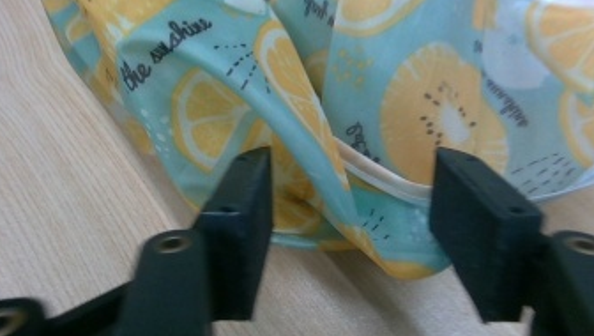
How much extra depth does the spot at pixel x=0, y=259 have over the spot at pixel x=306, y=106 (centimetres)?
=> roughly 4.8 centimetres
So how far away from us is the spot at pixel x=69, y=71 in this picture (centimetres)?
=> roughly 17.6 centimetres
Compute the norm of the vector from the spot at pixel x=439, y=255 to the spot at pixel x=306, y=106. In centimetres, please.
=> roughly 5.1 centimetres
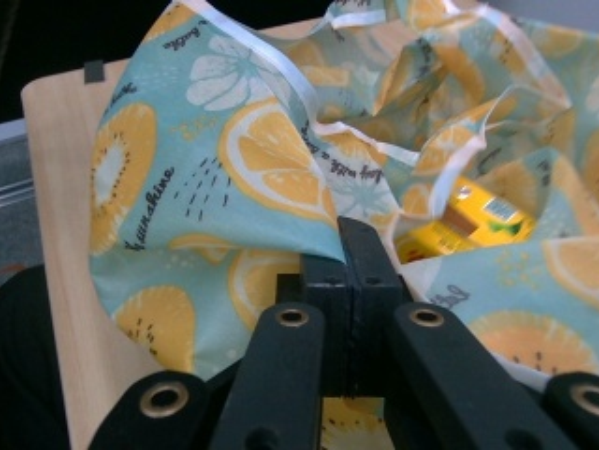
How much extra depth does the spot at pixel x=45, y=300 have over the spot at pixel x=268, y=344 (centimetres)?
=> roughly 29.2 centimetres
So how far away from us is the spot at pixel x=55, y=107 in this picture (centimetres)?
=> roughly 41.6 centimetres
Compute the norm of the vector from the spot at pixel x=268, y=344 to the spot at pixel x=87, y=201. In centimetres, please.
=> roughly 30.8 centimetres
